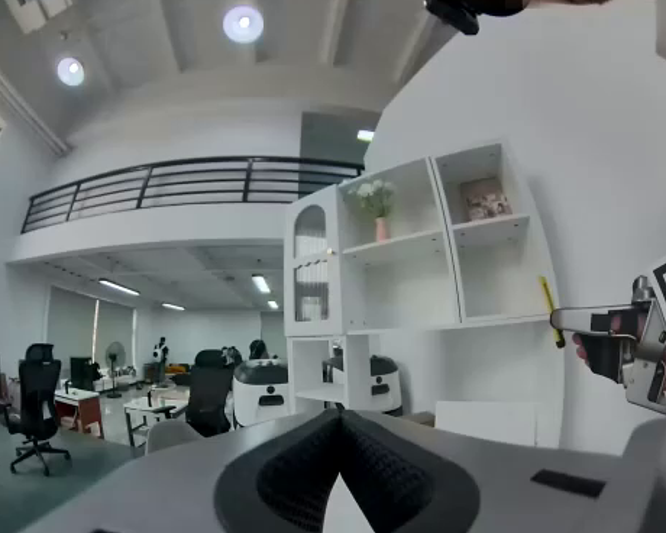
Which is nearer to the camera, would you say: the spot at pixel [180, 252] or the spot at pixel [497, 128]?
Answer:
That would be the spot at pixel [497, 128].
Next, the distance between the spot at pixel [453, 177] and the spot at pixel [458, 345]. Measure in feet.
Answer:
Roughly 3 feet.
Looking at this photo, what's the depth of the spot at pixel [353, 126]? Measure in feet.
Answer:
Its depth is about 12 feet.
From this vantage point, how far off is the spot at pixel [285, 390]? Measure in feet.
Answer:
Approximately 4 feet.
I need to know if the spot at pixel [458, 345] is closer than 2.1 feet to the camera. Answer yes or no.
Answer:
No.
